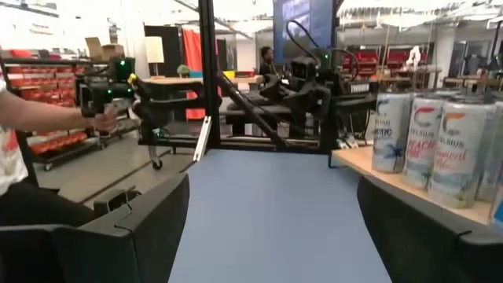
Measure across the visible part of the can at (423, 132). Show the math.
Physical size ≈ 15.8 cm
Edge pixels: (415, 186), (429, 94)
Size in pixels = √((429 - 415)² + (186 - 94)²) = 93 px
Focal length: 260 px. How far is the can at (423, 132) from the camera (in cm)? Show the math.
Distance from the camera = focal length · physical size / size in pixels = 260 · 15.8 / 93 = 44.2 cm
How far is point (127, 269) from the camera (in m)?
0.06
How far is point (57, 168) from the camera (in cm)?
263.9
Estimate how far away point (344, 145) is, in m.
0.75
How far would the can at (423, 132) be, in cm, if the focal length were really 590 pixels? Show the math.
Distance from the camera = focal length · physical size / size in pixels = 590 · 15.8 / 93 = 100.2 cm
